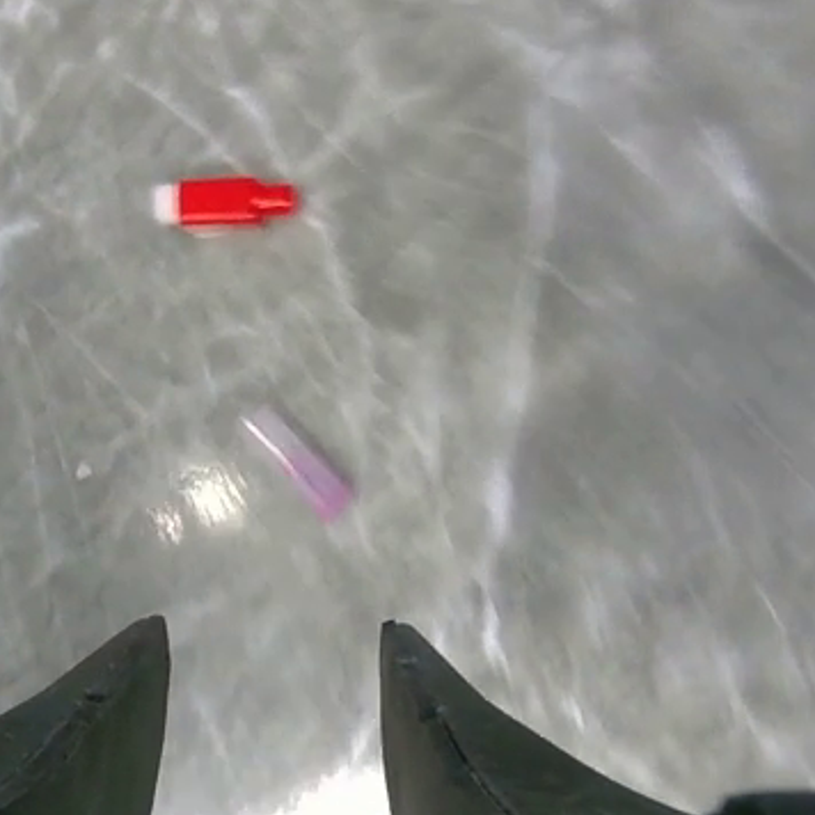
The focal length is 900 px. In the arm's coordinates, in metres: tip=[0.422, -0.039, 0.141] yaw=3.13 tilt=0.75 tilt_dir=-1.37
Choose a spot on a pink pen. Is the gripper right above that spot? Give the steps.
Pink pen: pixel (321, 484)
Going straight down, the gripper lands at: (372, 533)
Offset right in the picture ≈ -0.015 m
Offset up in the picture ≈ 0.015 m
Picture right, in the arm's axes = (cos(yaw), sin(yaw)) = (cos(3.13), sin(3.13)) = (-1.000, 0.012)
Picture up, in the arm's axes = (-sin(yaw), cos(yaw)) = (-0.012, -1.000)
Move = offset right * picture right + offset up * picture up = -0.015 * (-1.000, 0.012) + 0.015 * (-0.012, -1.000) = (0.015, -0.015) m
Target = tip + move = (0.422, -0.039) + (0.015, -0.015) = (0.437, -0.054) m
Length of the move = sqrt(0.015^2 + (-0.015)^2) = 0.021 m
Lined up (within 0.02 m)? 0.021 >= 0.02, so no
